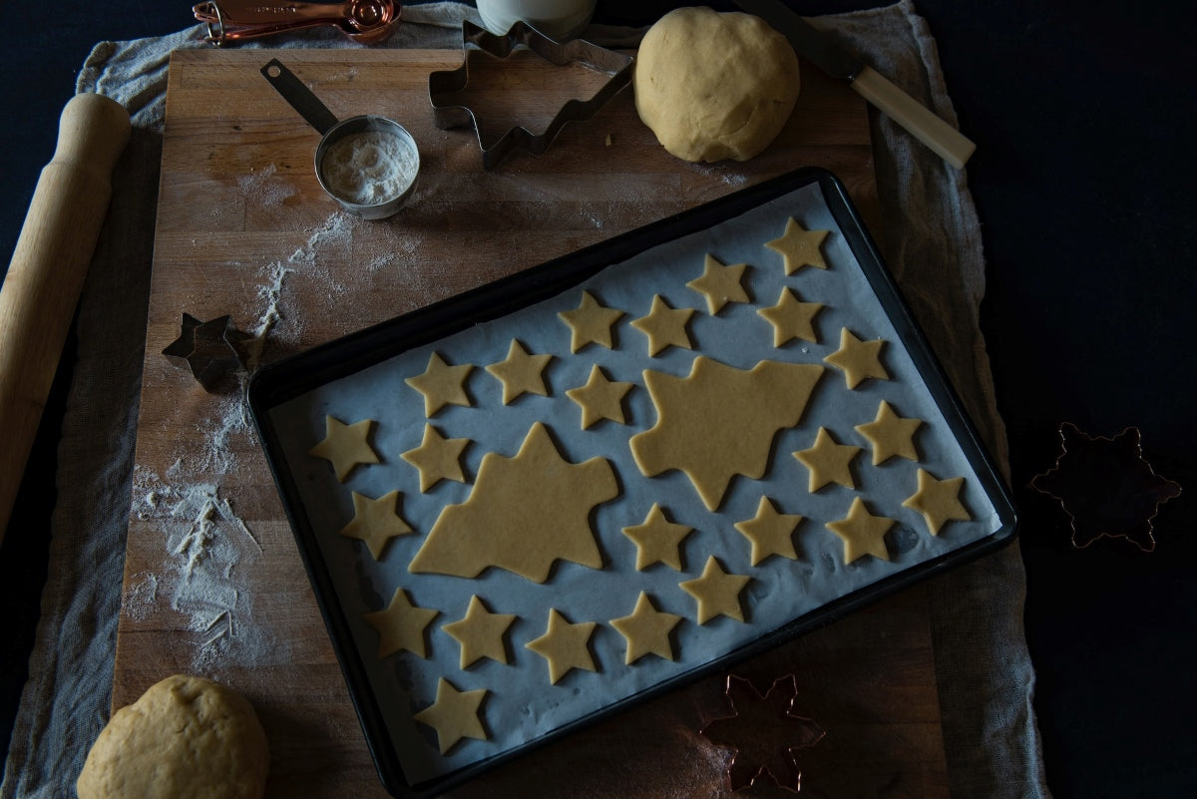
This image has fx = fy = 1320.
Question: What's the raw dough ball near (x=714, y=84)'s width? Use centimetres. Tell me briefly.
Answer: Around 9.1 cm across.

Question: How wide do my fingers need to spread to hold the star-shaped cookie dough near (x=401, y=625)? Use centimetres. Tell me briefly.
Answer: Just about 3.7 cm.

Question: From the camera, how far is the raw dough ball near (x=714, y=84)? Use centimetres. Answer in a sentence.
Answer: It's roughly 80.3 cm from the lens.

Question: Please report the distance between the lens and the star-shaped cookie dough near (x=401, y=625). Use centimetres. Answer in a sentence.
Answer: The star-shaped cookie dough near (x=401, y=625) sits about 75.0 cm away.

